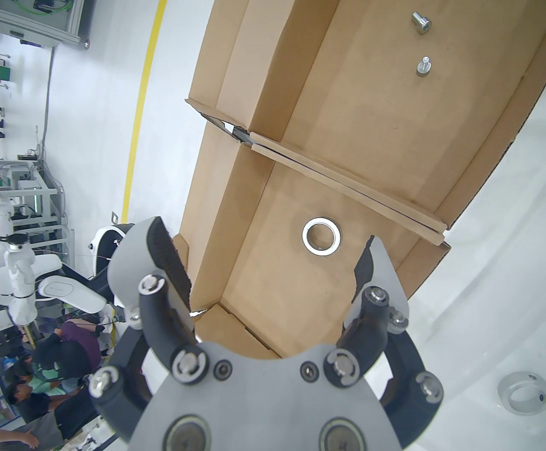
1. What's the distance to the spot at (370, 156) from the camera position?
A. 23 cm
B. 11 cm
A
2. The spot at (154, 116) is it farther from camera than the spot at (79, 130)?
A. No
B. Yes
A
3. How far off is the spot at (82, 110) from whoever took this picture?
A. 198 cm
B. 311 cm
A
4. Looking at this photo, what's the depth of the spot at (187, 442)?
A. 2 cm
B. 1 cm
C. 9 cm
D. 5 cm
D
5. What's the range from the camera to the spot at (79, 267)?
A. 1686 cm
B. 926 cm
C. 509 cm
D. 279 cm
D
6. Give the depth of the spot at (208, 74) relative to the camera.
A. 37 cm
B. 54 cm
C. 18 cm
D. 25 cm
A
